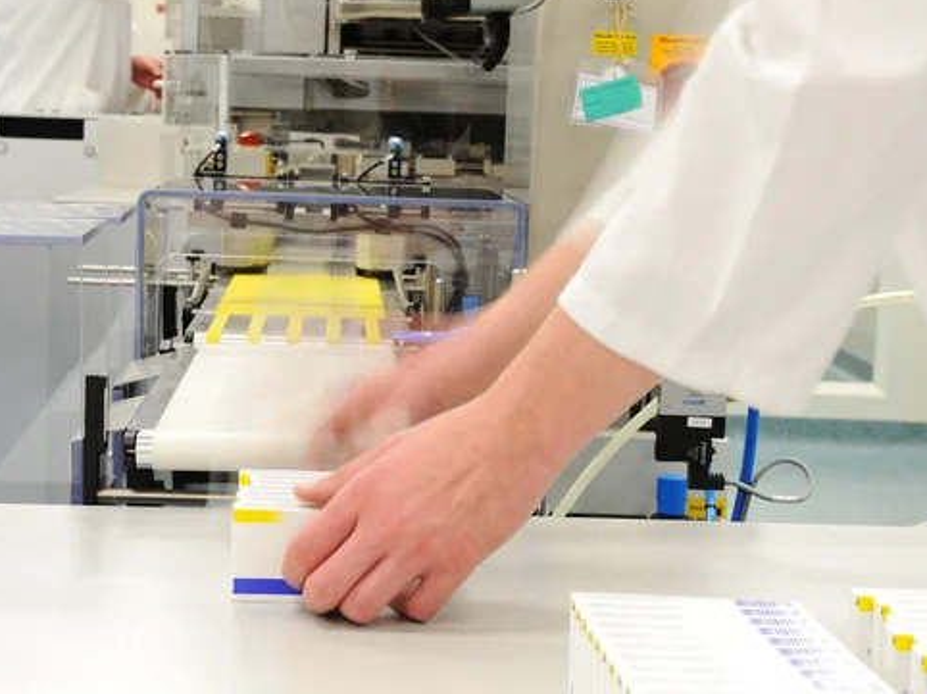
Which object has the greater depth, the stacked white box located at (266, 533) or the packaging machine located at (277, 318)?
the packaging machine
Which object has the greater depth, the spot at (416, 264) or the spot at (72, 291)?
the spot at (416, 264)
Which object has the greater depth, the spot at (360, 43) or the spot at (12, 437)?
the spot at (360, 43)
